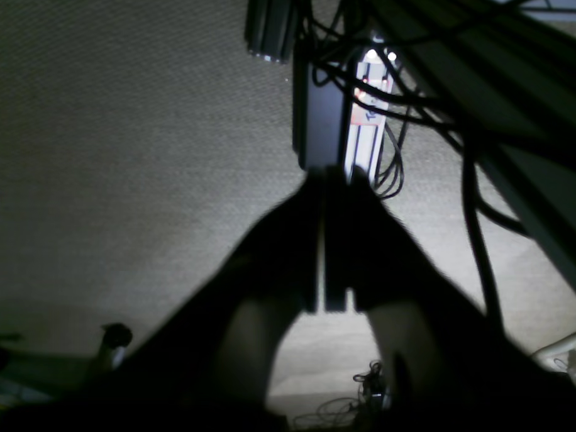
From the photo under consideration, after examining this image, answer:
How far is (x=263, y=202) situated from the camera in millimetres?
767

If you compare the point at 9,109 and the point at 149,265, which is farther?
the point at 149,265

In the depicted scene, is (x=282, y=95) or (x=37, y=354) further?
(x=37, y=354)

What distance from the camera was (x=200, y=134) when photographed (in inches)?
26.26

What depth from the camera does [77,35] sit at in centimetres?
56.7

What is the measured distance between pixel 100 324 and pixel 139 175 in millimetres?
596

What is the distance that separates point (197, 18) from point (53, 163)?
408mm

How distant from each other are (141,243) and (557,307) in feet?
4.23

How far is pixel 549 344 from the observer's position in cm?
119.7

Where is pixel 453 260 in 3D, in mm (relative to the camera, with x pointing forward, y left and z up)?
(881, -453, -121)

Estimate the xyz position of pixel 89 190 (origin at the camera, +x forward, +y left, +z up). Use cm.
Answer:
(76.0, 39.9, 5.2)

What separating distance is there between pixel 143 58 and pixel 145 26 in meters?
0.05

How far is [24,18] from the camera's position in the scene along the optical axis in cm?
55.5

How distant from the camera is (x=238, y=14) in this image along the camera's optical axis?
0.54 metres

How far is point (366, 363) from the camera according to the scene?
124.2cm

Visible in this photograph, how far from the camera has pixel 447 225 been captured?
80.6cm

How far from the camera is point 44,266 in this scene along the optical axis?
92.6cm

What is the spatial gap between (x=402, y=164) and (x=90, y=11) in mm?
583

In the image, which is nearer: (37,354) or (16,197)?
(16,197)

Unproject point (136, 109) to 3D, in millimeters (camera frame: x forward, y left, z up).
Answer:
(640, 260, 186)

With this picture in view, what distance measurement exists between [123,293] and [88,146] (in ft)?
1.50
